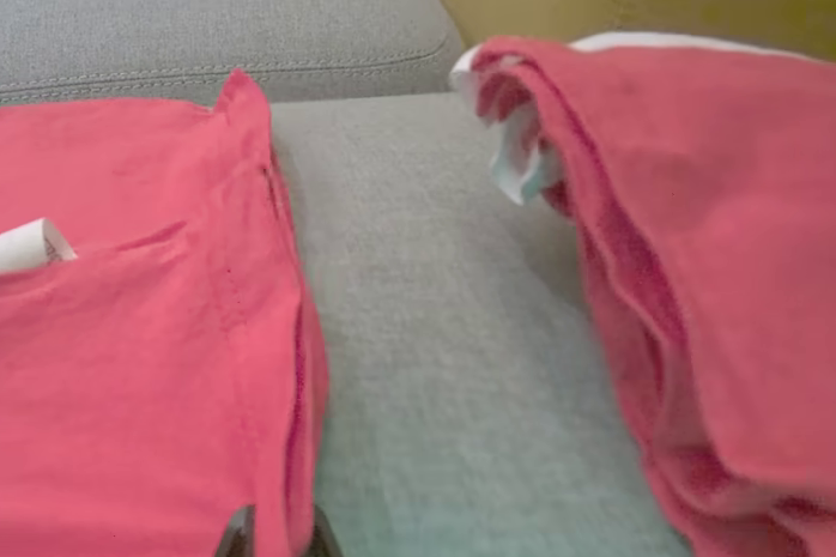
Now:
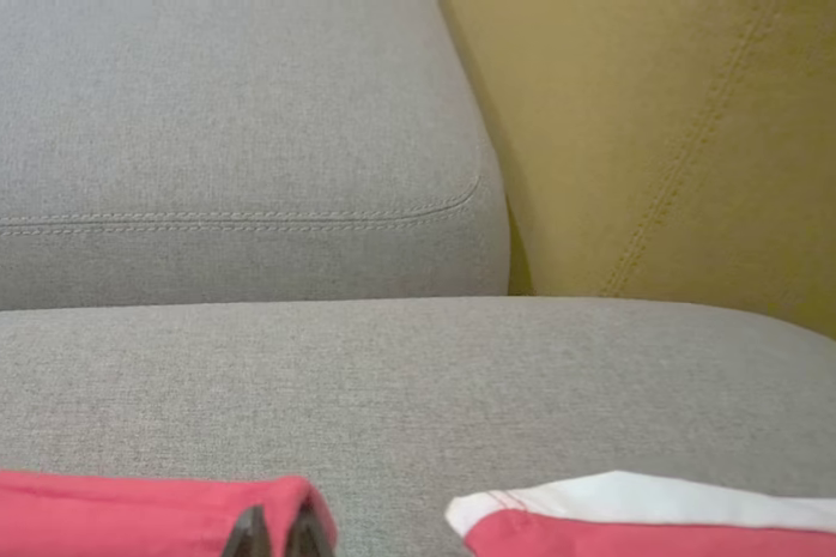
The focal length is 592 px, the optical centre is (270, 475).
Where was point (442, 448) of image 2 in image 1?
[438, 138]
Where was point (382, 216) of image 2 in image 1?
[358, 63]
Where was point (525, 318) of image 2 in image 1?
hidden
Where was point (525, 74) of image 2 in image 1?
out of view
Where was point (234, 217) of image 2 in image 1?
[216, 69]
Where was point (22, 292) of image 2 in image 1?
hidden
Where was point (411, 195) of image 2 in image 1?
[383, 45]
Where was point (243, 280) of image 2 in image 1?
hidden
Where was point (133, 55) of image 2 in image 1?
out of view
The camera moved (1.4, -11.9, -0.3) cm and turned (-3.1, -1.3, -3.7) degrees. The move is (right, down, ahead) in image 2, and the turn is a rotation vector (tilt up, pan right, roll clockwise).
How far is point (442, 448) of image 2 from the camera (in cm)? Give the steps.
Same point in image 1: (438, 138)
Lens distortion: small
With the camera's turn undone = (438, 138) rotated by (3.1, 1.3, 3.7) degrees = (482, 104)
Parallax in y = 104 - 448 = -344 px
Pixels from centre = 104 - 475 = -371 px
Depth = (focal length * move down - pixels from centre * move ahead) / parallax = (592 * (-11.9) - (-371) * (-0.3)) / (-344) = (-7044.8 - 111.3) / (-344) = -7156.1 / (-344) = 20.8 cm
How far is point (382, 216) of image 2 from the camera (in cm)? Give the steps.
Same point in image 1: (358, 63)
Lens distortion: small
With the camera's turn undone = (358, 63) rotated by (3.1, 1.3, 3.7) degrees = (404, 19)
Parallax in y = 19 - 216 = -197 px
Pixels from centre = 19 - 475 = -456 px
Depth = (focal length * move down - pixels from centre * move ahead) / parallax = (592 * (-11.9) - (-456) * (-0.3)) / (-197) = (-7044.8 - 136.8) / (-197) = -7181.6 / (-197) = 36.5 cm
